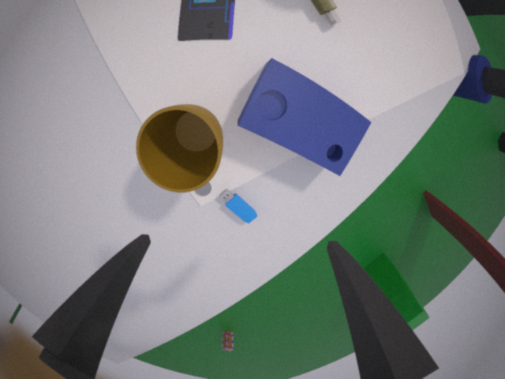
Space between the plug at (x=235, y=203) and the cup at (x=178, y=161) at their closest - 4.7 cm
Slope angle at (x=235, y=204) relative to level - 1°
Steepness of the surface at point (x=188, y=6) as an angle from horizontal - 0°
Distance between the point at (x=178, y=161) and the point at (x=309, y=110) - 12.7 cm
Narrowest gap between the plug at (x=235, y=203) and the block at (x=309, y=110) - 7.3 cm
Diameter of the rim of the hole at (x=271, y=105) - 2.6 cm
